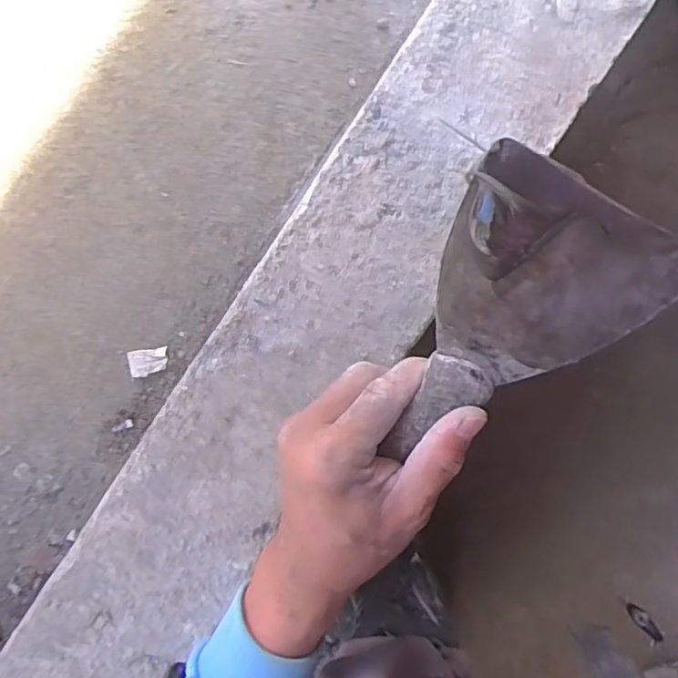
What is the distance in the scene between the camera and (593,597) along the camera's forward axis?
0.627 metres

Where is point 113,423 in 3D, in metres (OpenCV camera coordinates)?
(-0.220, 0.082, 0.565)

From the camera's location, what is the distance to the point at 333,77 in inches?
20.90

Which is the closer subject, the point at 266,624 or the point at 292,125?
the point at 266,624

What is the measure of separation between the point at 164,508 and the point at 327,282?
0.587ft

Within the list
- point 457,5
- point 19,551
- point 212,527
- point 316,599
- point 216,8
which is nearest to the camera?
point 316,599

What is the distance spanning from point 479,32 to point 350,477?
0.883 feet

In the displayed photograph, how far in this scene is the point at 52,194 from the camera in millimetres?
544

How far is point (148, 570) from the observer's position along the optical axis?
1.231 ft

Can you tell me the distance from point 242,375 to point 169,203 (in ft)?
0.841

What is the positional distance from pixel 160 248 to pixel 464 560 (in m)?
0.457

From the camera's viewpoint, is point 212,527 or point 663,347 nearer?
point 212,527

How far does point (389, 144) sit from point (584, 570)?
0.521 metres

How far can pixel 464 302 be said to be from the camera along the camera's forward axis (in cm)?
25.0

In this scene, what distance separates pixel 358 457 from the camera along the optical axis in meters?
0.262

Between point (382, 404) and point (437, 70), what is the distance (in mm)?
209

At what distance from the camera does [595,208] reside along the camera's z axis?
8.56 inches

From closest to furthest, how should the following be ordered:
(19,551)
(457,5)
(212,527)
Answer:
(457,5) < (212,527) < (19,551)

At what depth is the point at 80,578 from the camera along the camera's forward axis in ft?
1.234

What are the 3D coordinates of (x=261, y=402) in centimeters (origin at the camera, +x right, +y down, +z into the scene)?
(-5.0, 4.0, 36.8)

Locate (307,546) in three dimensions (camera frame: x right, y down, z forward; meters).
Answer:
(-0.015, 0.101, 0.282)

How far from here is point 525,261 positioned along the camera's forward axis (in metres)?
0.228

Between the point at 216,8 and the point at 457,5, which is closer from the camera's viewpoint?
the point at 457,5
